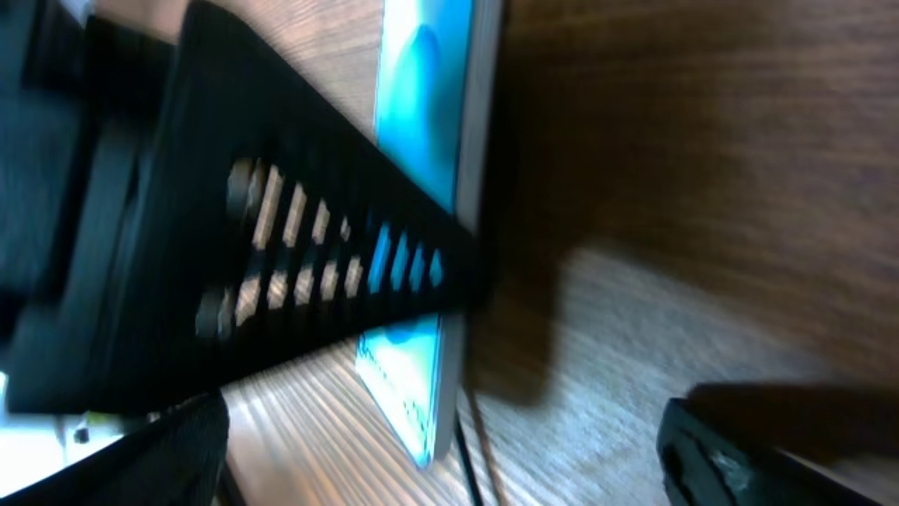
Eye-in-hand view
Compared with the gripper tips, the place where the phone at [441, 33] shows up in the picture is higher.
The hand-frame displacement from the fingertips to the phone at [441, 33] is 0.1 cm to the left, 7.4 cm up and 6.4 cm forward.
